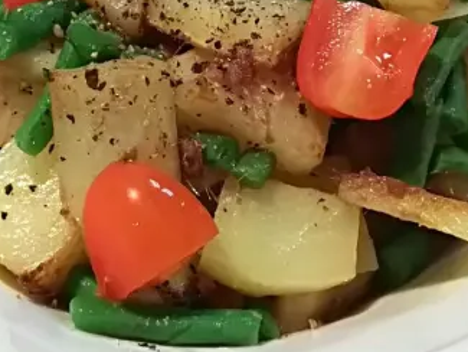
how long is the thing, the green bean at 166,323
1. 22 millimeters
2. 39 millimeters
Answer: 2
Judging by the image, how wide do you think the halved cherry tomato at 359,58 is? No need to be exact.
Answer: 27 millimeters
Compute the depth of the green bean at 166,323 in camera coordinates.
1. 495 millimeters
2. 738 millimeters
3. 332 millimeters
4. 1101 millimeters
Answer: 3
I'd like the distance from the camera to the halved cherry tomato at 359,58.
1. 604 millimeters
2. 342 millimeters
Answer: 2
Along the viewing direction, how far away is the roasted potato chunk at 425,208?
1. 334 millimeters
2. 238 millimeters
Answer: 1
